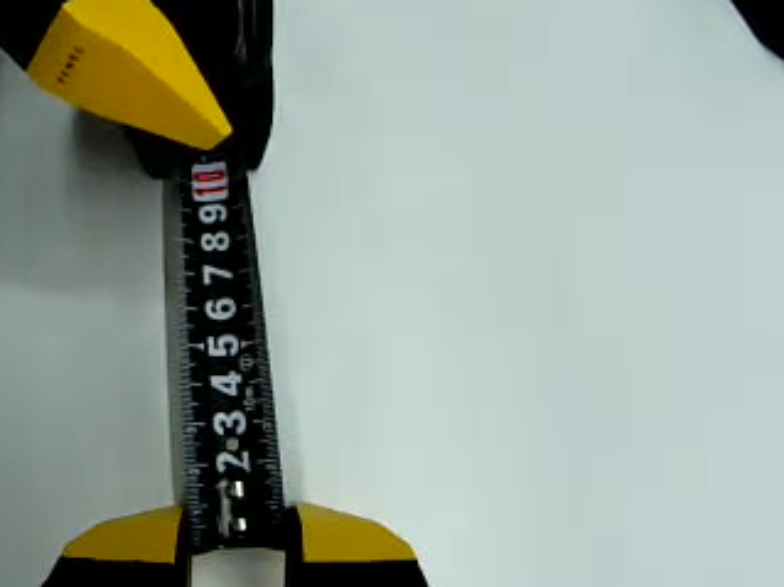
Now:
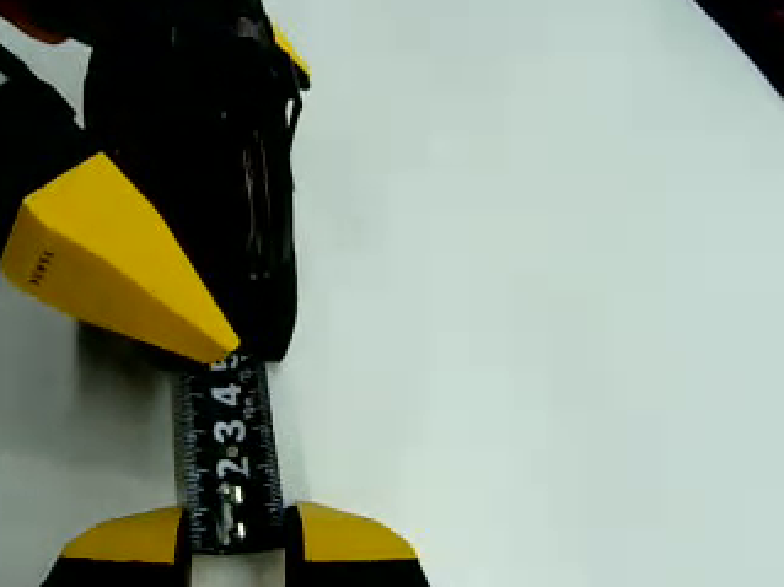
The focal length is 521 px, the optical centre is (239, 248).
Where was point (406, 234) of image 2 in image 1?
[378, 91]
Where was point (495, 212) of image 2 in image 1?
[462, 83]
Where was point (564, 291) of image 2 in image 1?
[522, 157]
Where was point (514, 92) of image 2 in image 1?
out of view
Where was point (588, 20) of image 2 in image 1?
out of view
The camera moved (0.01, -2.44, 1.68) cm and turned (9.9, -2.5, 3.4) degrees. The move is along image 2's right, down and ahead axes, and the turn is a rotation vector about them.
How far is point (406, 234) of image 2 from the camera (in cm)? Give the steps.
Same point in image 1: (378, 91)
Lens distortion: too large to triangulate
Depth by eye ≈ 16.8 cm
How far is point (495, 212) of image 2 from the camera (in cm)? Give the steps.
Same point in image 1: (462, 83)
Lens distortion: too large to triangulate
Depth by eye ≈ 16.7 cm
